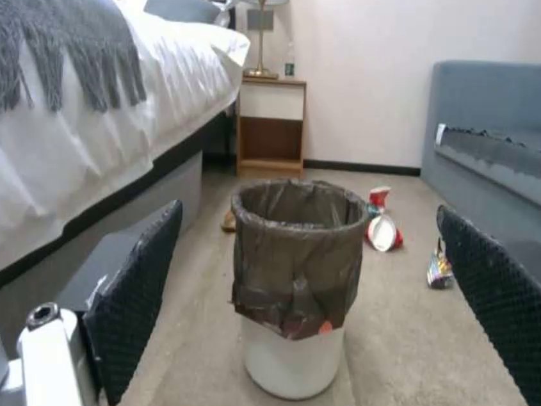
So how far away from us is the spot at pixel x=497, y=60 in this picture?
6 ft

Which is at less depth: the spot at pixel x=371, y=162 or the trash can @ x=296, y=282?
The trash can @ x=296, y=282

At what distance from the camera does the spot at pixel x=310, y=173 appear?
6 ft

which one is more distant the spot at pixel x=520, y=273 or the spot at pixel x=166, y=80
The spot at pixel x=166, y=80

